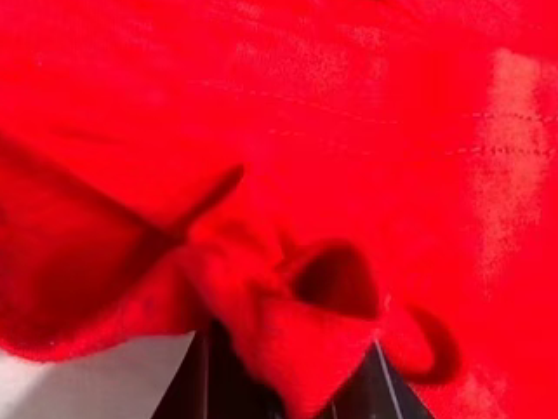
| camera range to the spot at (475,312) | 4 in |
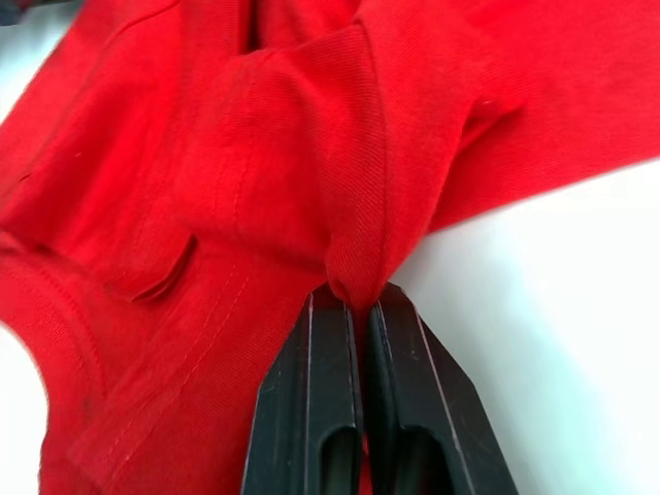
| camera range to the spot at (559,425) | 3 in |
